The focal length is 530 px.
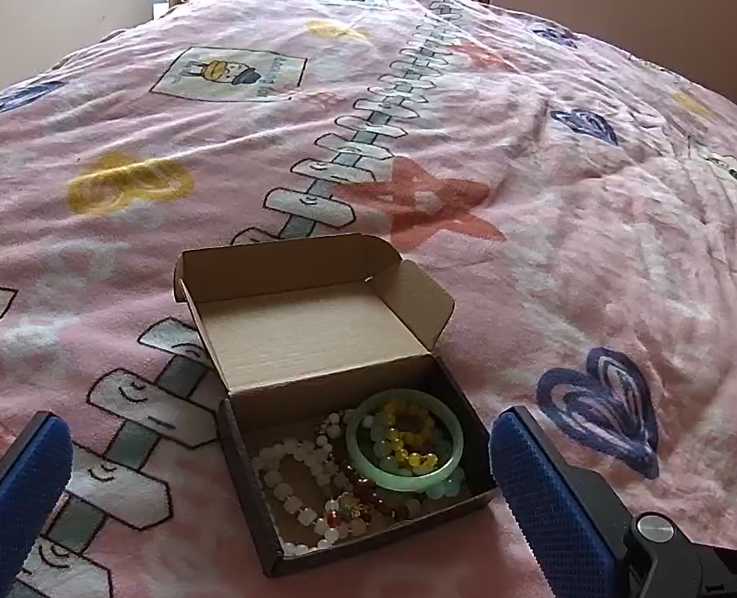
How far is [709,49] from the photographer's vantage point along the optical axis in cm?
153.9

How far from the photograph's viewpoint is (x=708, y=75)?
160.0 centimetres

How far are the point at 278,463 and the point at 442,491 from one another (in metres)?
0.103

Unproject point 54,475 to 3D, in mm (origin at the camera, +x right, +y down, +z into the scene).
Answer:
(-65, 39, 95)

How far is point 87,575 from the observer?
0.229 m

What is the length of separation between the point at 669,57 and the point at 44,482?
218.0 cm

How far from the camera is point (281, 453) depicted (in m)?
0.310

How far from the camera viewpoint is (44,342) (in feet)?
1.035

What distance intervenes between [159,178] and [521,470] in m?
0.460

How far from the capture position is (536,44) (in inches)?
42.07

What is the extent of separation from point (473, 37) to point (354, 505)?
1.008 meters

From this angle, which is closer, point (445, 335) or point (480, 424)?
point (480, 424)

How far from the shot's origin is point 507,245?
495 millimetres

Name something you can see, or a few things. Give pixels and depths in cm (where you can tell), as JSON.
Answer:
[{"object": "printed blue heart", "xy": [597, 408], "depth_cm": 38.5}, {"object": "pink patterned bedspread", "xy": [583, 219], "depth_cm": 57.6}, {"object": "green bangle", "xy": [402, 443]}, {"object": "white bead bracelet", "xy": [295, 464]}]

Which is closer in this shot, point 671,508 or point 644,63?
point 671,508

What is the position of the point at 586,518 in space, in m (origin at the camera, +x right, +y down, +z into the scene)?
(0.039, 0.037, 0.081)

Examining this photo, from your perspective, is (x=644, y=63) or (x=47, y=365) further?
(x=644, y=63)

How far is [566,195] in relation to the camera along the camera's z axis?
60.7 centimetres
